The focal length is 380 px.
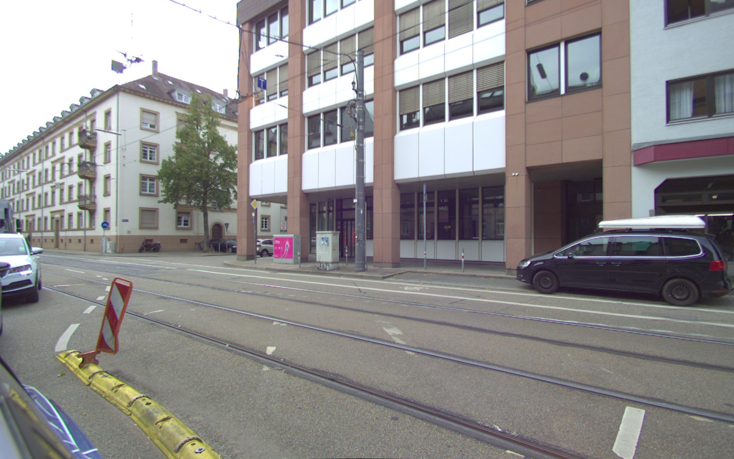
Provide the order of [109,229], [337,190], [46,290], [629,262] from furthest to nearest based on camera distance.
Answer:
1. [109,229]
2. [337,190]
3. [46,290]
4. [629,262]

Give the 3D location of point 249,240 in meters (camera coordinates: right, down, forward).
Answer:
(-6.95, 0.74, 23.66)

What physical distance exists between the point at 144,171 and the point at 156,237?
640 cm

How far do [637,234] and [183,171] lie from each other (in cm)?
3318

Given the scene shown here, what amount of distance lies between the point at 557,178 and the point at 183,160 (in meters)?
31.3

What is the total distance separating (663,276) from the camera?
8.92 meters

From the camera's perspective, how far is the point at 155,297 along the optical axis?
31.0 feet

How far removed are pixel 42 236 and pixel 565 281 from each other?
6508 cm

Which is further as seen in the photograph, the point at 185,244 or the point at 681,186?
the point at 185,244

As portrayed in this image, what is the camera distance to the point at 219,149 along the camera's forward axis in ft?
126

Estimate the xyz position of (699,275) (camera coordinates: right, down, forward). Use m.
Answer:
(7.63, 1.03, 8.59)

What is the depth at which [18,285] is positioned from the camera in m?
8.20

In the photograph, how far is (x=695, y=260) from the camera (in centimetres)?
857

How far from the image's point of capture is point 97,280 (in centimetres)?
1361

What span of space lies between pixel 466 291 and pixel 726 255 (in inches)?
227

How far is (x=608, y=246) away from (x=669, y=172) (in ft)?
11.5

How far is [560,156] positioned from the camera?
41.5 feet

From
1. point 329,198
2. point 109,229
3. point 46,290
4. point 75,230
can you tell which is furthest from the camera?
point 75,230

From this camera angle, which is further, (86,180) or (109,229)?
(86,180)

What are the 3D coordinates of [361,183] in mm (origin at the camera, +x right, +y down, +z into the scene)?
(11, -1806, 15800)

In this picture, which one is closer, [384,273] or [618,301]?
[618,301]

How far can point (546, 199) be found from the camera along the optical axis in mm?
16579

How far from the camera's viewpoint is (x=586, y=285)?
10001 mm
